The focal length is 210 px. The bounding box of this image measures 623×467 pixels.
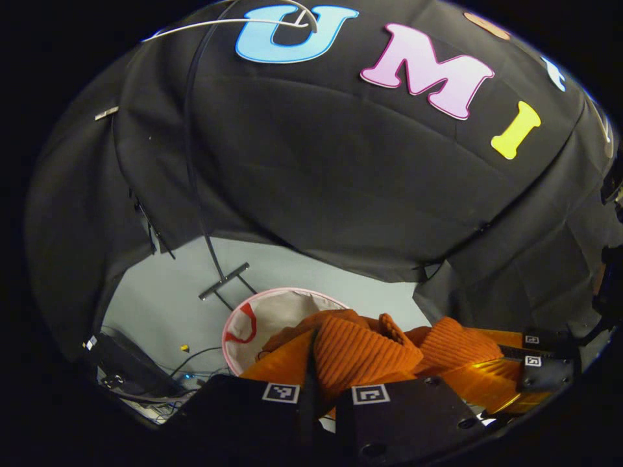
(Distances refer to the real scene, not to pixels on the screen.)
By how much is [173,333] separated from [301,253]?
899mm

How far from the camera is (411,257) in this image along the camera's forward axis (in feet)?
3.052

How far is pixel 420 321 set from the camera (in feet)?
3.203

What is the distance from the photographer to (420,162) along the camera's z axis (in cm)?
53.8

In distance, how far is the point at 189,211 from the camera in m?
0.928

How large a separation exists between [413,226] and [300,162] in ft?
1.691

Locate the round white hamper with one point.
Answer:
(271, 318)

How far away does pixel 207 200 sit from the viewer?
0.867 metres

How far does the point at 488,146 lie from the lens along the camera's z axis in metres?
0.407

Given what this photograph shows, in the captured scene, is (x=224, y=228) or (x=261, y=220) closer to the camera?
(x=261, y=220)

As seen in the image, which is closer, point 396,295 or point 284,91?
point 284,91

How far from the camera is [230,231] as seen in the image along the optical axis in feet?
3.563

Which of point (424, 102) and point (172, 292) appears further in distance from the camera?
point (172, 292)

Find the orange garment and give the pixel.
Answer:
(364, 347)

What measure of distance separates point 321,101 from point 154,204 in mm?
851

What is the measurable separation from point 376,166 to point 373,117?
0.598 feet

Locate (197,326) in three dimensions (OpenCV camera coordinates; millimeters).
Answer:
(-592, 526, 838)

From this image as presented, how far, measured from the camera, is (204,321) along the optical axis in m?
0.863

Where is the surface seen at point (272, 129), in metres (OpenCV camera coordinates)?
(-0.124, -0.357, 0.548)
